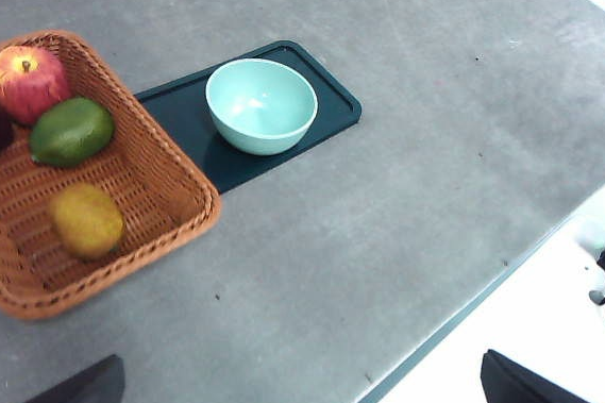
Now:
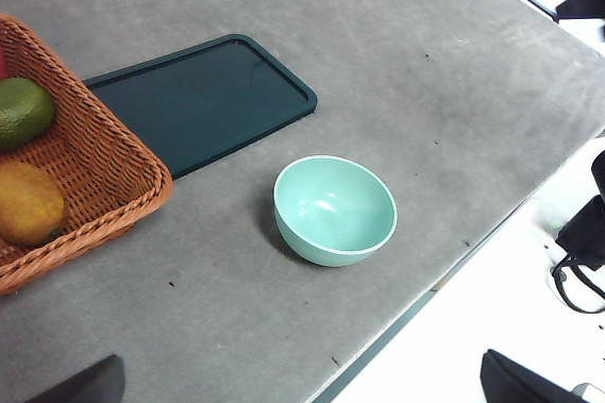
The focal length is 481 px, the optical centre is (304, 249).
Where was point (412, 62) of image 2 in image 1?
[460, 66]
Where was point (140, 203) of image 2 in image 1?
[192, 225]
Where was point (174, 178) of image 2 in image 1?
[222, 193]
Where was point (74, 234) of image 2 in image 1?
[133, 255]
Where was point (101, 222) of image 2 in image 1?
[157, 244]
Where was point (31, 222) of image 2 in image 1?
[94, 241]
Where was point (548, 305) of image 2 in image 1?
[583, 329]
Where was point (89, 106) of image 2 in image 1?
[145, 127]
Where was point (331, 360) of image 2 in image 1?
[364, 377]
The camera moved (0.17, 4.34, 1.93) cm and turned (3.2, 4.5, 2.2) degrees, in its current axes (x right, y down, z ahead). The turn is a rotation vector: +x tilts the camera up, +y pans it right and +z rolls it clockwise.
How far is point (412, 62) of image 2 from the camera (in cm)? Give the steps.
Same point in image 1: (460, 66)
Lens distortion: small
Corrected for the turn = (460, 66) rotated by (-3.2, -4.5, -2.2) degrees = (410, 95)
Shift in y = 95 - 62 = 33 px
Pixels from centre = 95 - 249 = -154 px
Depth = (focal length · move down - pixels from centre · move ahead) / shift = (481 · 4.34 - (-154) · 1.93) / 33 = (2087.54 - (-297.22)) / 33 = 2384.76 / 33 = 72.3 cm
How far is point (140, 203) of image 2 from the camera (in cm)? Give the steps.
Same point in image 1: (192, 225)
Lens distortion: small
Corrected for the turn = (192, 225) rotated by (-3.2, -4.5, -2.2) degrees = (151, 257)
Shift in y = 257 - 203 = 54 px
Pixels from centre = 257 - 249 = 8 px
Depth = (focal length · move down - pixels from centre · move ahead) / shift = (481 · 4.34 - 8 · 1.93) / 54 = (2087.54 - 15.44) / 54 = 2072.1 / 54 = 38.4 cm
